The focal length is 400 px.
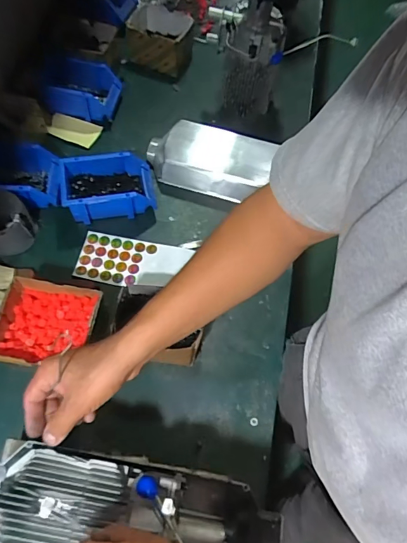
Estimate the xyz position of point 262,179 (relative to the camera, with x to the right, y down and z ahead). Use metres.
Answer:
(0.125, -0.195, 0.861)

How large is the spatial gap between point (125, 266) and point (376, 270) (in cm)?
61.0

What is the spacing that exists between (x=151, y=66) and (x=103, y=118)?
24.2cm

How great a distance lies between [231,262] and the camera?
428 millimetres

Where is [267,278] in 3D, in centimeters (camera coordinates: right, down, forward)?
(7.2, 0.7, 45.4)

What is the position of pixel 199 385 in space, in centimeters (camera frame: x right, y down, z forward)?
(-0.7, 19.9, 70.3)

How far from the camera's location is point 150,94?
1.048 meters

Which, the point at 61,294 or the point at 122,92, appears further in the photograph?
the point at 122,92

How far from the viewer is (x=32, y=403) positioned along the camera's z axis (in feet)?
1.469

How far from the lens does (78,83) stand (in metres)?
1.015

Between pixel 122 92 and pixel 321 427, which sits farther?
pixel 122 92

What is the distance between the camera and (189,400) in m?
0.694

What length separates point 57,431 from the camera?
42.4 cm

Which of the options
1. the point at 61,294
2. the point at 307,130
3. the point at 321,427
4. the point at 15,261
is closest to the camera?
the point at 307,130

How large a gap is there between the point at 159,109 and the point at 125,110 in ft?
0.286

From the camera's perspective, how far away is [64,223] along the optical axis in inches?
33.15

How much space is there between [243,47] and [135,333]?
70.1 cm

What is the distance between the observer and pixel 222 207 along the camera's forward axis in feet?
2.921

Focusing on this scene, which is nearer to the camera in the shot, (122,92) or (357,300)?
(357,300)

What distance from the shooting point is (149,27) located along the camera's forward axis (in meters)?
1.130

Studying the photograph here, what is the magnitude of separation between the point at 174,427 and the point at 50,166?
1.959 ft

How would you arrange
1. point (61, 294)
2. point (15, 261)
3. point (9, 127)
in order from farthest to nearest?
point (9, 127)
point (15, 261)
point (61, 294)

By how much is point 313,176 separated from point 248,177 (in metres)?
0.537
